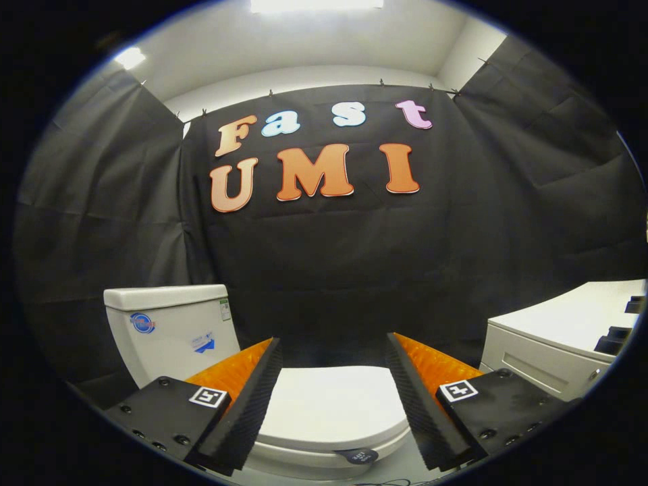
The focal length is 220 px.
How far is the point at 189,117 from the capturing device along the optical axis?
127.5 cm

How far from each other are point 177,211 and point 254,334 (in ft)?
3.429

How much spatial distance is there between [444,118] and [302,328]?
5.806 ft

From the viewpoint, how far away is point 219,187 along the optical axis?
1.234 metres

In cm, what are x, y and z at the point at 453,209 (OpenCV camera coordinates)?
(70.7, -21.4, 102.5)

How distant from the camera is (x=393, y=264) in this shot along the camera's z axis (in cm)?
107.1

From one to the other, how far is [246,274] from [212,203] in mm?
557

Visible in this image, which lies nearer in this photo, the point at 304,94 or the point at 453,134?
the point at 453,134

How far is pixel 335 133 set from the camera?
1.146 m

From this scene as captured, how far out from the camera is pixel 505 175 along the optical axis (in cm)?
91.8

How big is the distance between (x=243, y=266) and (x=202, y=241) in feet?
1.156

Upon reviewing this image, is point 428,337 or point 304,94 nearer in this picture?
point 428,337

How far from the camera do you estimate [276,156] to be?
1.191m

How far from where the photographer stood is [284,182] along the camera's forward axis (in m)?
1.174

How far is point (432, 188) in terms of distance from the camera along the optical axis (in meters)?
1.053

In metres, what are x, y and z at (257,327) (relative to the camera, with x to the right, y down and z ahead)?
(-0.407, 0.579, 1.181)
